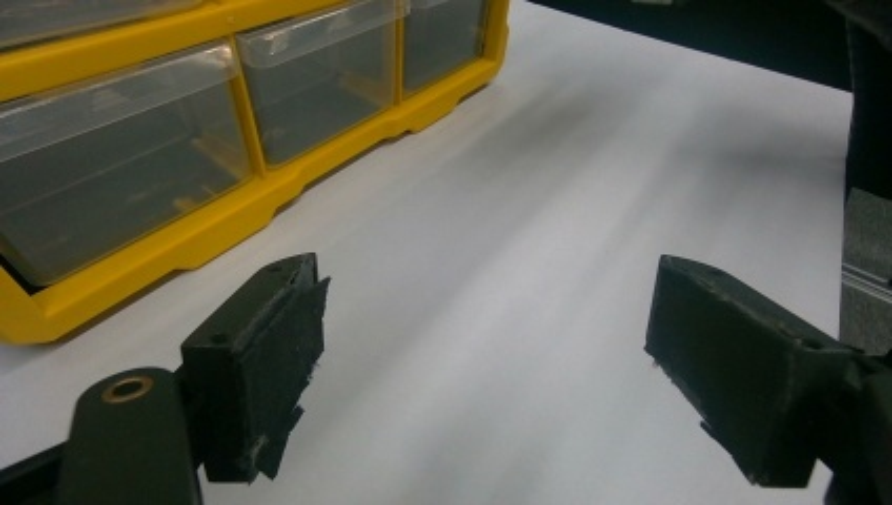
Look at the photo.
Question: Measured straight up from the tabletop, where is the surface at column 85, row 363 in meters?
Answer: 0.00 m.

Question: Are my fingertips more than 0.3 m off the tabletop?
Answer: No.

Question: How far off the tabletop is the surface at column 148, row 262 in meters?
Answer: 0.02 m.

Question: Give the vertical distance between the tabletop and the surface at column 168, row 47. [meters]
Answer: 0.11 m.

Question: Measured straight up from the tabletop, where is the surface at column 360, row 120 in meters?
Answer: 0.03 m.

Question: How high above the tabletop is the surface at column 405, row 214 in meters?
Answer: 0.00 m.

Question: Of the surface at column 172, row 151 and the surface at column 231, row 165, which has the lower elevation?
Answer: The surface at column 231, row 165.

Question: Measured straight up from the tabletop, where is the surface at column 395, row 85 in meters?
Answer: 0.04 m.

